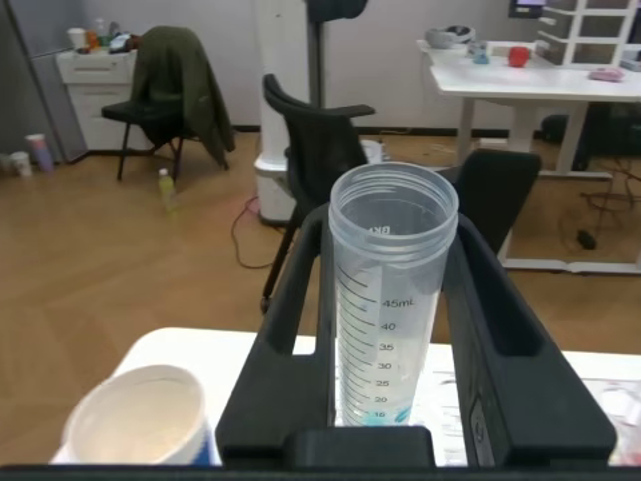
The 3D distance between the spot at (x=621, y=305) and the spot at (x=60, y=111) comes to 304 centimeters.
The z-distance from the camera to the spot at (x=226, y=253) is 186 centimeters.
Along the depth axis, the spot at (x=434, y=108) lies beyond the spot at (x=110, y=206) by 79 centimeters.
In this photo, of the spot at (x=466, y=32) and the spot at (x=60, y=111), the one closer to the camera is the spot at (x=466, y=32).
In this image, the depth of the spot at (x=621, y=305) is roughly 147 centimeters.
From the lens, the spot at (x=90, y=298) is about 163 centimeters away.
